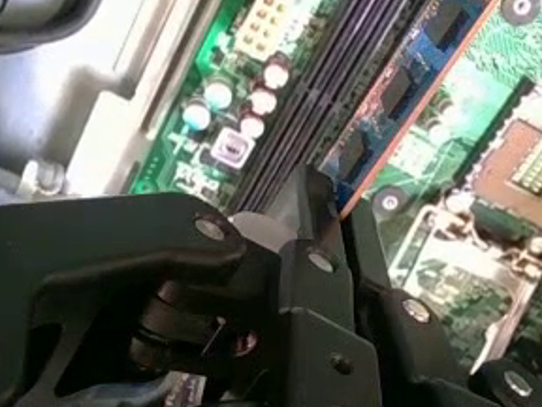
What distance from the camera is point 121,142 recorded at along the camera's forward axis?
253 mm

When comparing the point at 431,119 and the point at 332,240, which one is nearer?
the point at 332,240

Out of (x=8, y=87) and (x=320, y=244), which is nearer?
(x=320, y=244)

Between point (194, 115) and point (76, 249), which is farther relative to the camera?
point (194, 115)

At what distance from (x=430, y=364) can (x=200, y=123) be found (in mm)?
141

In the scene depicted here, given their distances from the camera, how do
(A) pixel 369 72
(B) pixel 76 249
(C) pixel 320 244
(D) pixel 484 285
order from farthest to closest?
(D) pixel 484 285 → (A) pixel 369 72 → (C) pixel 320 244 → (B) pixel 76 249

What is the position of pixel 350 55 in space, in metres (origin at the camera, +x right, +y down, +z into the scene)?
(0.024, -0.045, 0.227)

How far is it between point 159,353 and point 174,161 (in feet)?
0.483

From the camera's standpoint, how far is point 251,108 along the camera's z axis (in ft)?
0.750

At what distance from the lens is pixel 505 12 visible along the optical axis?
0.745 ft

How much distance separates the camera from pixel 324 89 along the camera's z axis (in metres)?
0.231

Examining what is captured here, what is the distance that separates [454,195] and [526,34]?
0.057m

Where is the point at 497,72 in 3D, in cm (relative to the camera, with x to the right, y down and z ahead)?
(7.2, -4.1, 23.6)

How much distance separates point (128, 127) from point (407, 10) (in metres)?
0.098

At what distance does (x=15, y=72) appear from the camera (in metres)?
0.249

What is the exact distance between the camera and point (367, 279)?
0.428 feet

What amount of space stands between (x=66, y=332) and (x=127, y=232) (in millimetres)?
15

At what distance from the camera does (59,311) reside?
0.088 metres

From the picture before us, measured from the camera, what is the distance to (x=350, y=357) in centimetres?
9.4

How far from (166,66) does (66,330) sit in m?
0.164

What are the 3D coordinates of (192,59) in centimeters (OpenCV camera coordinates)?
(-2.4, -4.4, 23.4)

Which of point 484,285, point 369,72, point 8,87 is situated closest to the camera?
point 369,72

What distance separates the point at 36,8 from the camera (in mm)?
240
